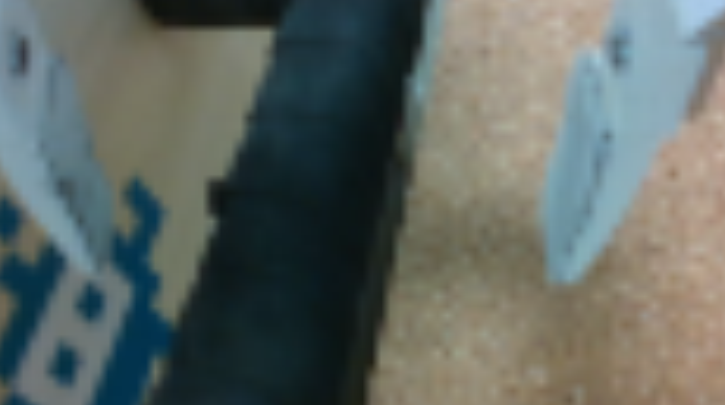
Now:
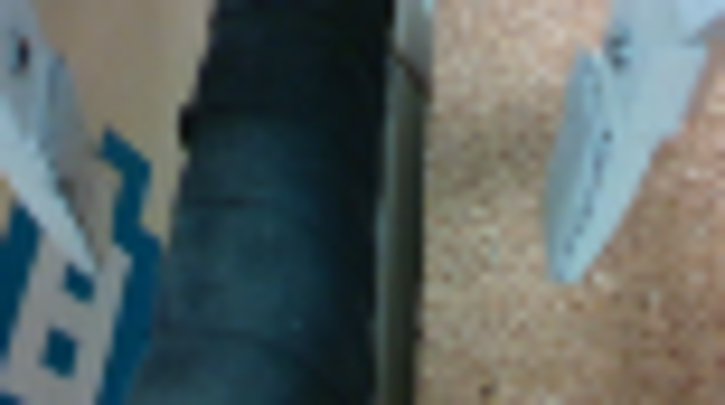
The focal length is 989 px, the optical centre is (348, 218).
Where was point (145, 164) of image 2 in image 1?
[162, 210]
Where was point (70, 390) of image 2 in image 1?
[68, 399]
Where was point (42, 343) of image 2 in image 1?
[51, 356]
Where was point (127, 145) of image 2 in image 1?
[149, 195]
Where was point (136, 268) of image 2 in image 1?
[138, 301]
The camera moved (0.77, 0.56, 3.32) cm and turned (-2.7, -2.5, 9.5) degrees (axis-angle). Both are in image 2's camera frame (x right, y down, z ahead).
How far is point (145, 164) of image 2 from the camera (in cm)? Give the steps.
In image 1: (162, 210)
Lens distortion: small
Corrected for the turn = (162, 210) rotated by (2.7, 2.5, -9.5) degrees = (203, 191)
Shift in x = 203 - 145 = 58 px
Pixels from centre = 203 - 348 = -145 px
Depth = (focal length × move right - pixels from centre × move ahead) / shift = (989 × 0.77 - (-145) × 3.32) / 58 = (761.53 - (-481.4)) / 58 = 1242.93 / 58 = 21.4 cm
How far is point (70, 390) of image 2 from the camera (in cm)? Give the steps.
In image 1: (68, 399)
Lens distortion: small
Corrected for the turn = (68, 399) rotated by (2.7, 2.5, -9.5) degrees = (145, 389)
Shift in x = 145 - 70 = 75 px
Pixels from centre = 145 - 348 = -203 px
Depth = (focal length × move right - pixels from centre × move ahead) / shift = (989 × 0.77 - (-203) × 3.32) / 75 = (761.53 - (-673.96)) / 75 = 1435.49 / 75 = 19.1 cm
